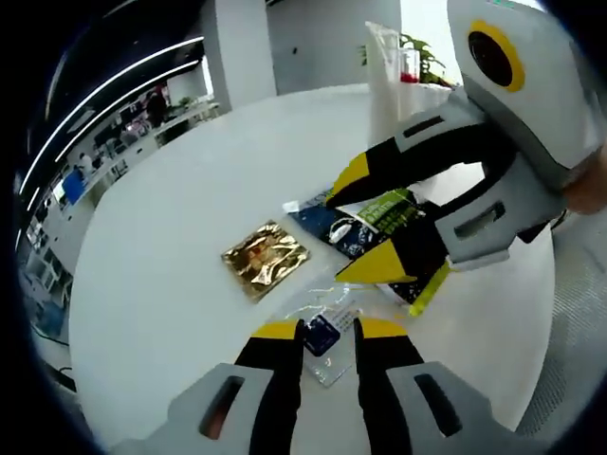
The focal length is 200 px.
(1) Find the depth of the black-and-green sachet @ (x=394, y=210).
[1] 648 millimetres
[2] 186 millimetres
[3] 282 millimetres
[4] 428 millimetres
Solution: 2
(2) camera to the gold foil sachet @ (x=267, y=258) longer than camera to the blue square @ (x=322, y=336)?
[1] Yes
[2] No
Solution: 1
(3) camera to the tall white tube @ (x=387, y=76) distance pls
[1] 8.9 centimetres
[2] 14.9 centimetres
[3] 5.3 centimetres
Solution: 2
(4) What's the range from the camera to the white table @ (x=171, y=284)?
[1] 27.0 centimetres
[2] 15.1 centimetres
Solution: 2
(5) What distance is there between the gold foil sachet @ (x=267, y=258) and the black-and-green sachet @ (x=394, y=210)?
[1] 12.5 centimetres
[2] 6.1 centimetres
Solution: 1
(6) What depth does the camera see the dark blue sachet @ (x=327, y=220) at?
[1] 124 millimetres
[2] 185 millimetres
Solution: 2
